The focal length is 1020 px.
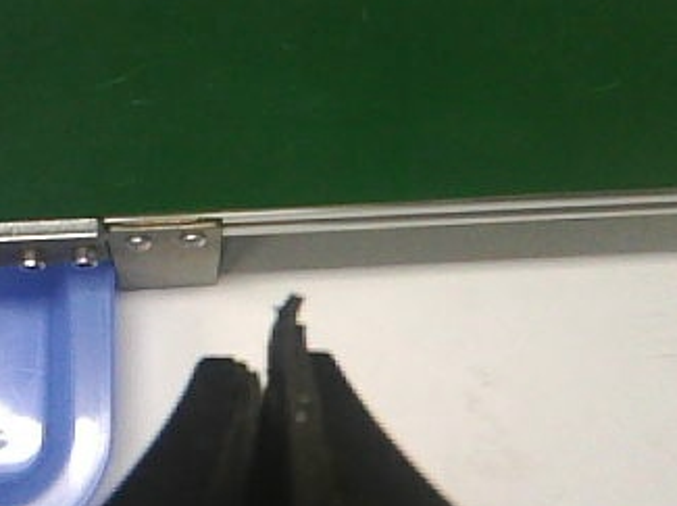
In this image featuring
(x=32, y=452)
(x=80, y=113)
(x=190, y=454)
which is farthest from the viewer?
(x=32, y=452)

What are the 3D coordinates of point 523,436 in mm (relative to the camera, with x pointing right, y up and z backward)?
(61, -60, -350)

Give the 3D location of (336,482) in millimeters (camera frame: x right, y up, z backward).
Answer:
(0, -19, -88)

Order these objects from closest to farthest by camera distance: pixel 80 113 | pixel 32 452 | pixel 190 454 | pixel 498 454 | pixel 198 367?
pixel 190 454, pixel 198 367, pixel 80 113, pixel 32 452, pixel 498 454

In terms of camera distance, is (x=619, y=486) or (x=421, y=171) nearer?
(x=421, y=171)

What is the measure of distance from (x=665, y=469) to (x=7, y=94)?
0.798 ft

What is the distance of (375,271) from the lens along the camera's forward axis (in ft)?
1.175

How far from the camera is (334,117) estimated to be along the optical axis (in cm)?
30.2

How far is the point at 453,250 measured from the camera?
1.135 ft

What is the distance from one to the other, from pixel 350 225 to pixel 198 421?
201mm

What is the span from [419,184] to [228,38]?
73mm

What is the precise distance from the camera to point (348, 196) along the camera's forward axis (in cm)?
29.6

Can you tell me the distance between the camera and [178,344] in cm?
34.2

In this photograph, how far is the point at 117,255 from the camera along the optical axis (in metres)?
0.305

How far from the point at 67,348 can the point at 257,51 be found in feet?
0.361

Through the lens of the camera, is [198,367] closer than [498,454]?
Yes

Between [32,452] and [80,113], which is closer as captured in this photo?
[80,113]

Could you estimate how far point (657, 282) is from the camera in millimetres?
371

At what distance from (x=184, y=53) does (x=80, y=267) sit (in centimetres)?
7.5

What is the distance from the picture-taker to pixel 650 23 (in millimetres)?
323

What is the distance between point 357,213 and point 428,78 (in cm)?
4.8

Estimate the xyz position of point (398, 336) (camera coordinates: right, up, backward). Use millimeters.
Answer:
(20, -28, -353)

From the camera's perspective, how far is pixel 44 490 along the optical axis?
30.5 centimetres
